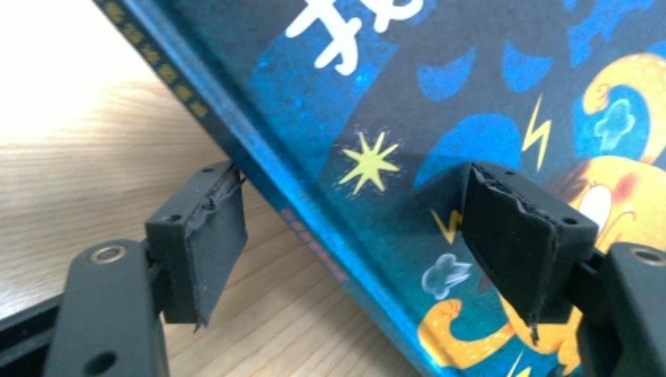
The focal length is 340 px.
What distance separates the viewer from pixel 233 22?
0.09m

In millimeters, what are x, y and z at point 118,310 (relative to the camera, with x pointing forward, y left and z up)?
(54, 34, -19)

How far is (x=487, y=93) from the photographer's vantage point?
11.4 centimetres

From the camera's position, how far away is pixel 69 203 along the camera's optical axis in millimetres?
123

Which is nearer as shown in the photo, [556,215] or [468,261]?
[556,215]

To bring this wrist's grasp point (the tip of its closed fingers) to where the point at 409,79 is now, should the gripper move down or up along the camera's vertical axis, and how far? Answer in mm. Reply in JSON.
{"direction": "up", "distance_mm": 29}

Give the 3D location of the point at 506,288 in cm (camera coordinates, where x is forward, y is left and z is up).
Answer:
(8.6, -4.4, -2.5)

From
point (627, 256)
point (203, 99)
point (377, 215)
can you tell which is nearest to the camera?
point (627, 256)

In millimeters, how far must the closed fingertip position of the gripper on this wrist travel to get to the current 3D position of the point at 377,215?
19

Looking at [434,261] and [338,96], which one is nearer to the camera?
[338,96]

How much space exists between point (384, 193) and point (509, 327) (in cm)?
8.9

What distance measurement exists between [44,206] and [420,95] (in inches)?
5.24

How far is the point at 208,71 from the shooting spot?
9.1 centimetres

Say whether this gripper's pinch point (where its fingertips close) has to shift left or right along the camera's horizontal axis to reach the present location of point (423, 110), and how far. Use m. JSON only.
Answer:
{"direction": "right", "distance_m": 0.024}

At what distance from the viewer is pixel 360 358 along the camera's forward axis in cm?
15.4

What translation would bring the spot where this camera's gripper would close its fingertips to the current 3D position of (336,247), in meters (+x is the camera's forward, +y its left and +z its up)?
(0.002, 0.003, -0.024)

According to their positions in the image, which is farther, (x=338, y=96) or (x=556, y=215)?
(x=338, y=96)

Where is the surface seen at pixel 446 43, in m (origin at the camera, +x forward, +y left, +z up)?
(0.105, -0.035, 0.045)

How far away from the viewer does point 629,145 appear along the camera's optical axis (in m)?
0.14

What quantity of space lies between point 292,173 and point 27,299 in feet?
0.28

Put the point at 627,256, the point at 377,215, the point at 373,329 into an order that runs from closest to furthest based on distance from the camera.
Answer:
the point at 627,256, the point at 377,215, the point at 373,329

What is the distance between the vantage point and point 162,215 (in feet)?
0.23

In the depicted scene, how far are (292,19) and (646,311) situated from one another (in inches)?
3.79

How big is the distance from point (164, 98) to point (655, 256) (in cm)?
20.3

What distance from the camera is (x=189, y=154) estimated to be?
6.66 inches

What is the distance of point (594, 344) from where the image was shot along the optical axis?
0.06m

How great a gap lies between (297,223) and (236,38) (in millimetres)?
54
